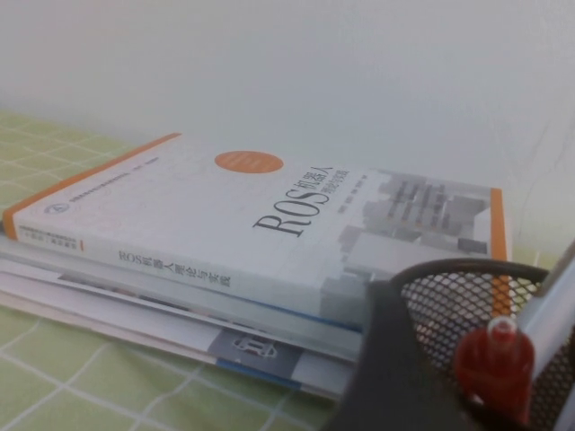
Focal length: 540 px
Q1. Relative to the red cap at pixel 492,366, is the books up or down in the image?
A1. up

Q2. In comparison to the books, how is the red cap at pixel 492,366 placed relative to the camera: closer or farther?
A2. closer

Q3. which direction does the red cap at pixel 492,366 need to be dragged to reach the books, right or left?
A3. left

Q4. With the gripper camera view in mind, would the red cap at pixel 492,366 be wider than 3 cm? Reply YES or NO.
A4. NO

